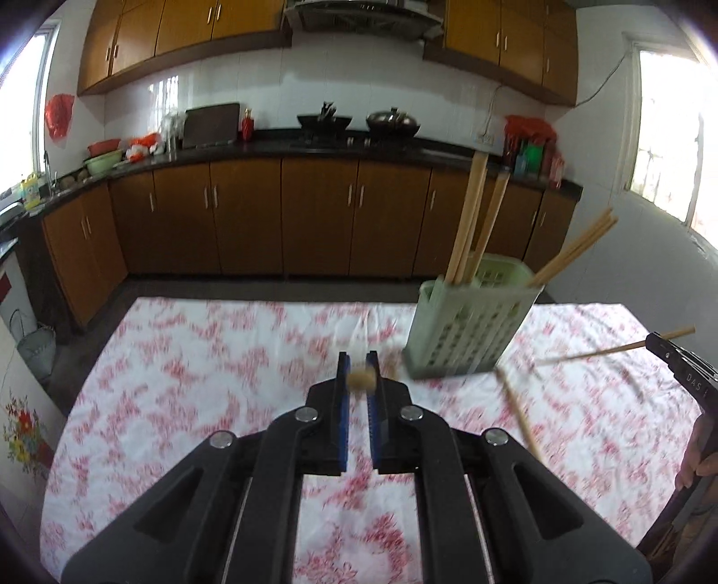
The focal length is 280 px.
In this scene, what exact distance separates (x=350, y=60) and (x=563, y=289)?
2231 mm

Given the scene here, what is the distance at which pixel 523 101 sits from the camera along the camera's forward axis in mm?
1520

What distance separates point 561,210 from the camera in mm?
1475

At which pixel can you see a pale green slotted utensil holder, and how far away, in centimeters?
(466, 330), 28.5 centimeters

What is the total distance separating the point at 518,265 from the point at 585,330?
34.9 centimetres

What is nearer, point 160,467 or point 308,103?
point 160,467

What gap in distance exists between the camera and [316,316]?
0.41 meters

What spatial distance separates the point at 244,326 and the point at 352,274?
1.28 metres

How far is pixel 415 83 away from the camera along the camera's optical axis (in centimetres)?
148.0

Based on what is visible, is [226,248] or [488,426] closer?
[488,426]

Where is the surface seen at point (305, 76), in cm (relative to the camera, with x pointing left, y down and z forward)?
(34.7, -144.1, 139.7)

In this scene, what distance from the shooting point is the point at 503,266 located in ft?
0.99

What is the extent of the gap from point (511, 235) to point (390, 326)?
5.102ft

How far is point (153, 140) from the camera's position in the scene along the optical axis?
137.8cm

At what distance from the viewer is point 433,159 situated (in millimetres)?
1336

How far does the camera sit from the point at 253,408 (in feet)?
0.89

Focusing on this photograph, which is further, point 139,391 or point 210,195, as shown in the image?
point 210,195

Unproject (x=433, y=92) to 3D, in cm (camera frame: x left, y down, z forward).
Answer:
(-53.6, -141.6, 152.1)
